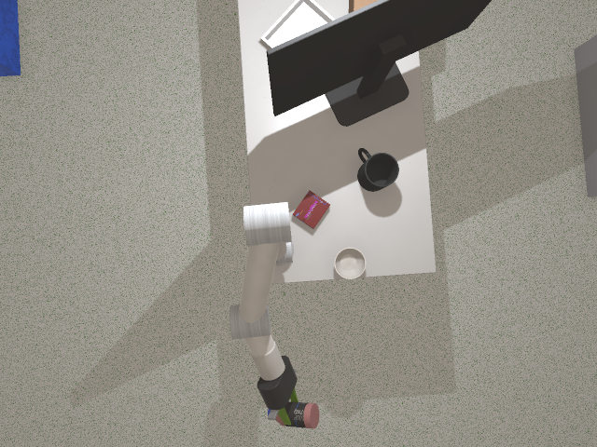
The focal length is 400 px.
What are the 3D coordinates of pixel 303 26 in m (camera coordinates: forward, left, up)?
(1.119, -0.015, 0.559)

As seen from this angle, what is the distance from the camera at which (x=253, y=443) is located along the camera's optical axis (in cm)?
170.5

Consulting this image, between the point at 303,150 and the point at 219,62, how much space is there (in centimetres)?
90.2

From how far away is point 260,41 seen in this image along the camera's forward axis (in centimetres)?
111.8

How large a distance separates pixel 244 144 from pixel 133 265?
2.352ft

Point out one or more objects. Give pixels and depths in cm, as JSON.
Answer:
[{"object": "mug", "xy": [377, 170], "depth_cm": 111.0}, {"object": "box", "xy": [311, 209], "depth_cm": 107.9}, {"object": "monitor", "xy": [362, 54], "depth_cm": 86.1}, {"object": "bowl", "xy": [350, 263], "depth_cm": 109.9}]

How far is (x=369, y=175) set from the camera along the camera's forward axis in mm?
1109

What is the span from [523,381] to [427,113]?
4.153 feet

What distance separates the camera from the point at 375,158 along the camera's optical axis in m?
1.070

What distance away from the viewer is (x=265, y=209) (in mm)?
645

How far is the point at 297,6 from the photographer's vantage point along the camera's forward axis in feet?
3.648

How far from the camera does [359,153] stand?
1.065 meters

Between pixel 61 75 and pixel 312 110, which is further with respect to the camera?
pixel 61 75

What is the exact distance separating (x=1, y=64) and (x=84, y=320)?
1116mm

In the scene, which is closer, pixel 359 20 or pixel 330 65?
pixel 359 20

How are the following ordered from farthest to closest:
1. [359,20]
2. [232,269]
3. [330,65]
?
[232,269] → [330,65] → [359,20]

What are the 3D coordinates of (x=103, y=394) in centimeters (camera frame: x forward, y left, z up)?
(169.5, 83.8, -73.4)

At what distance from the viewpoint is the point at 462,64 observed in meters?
1.788
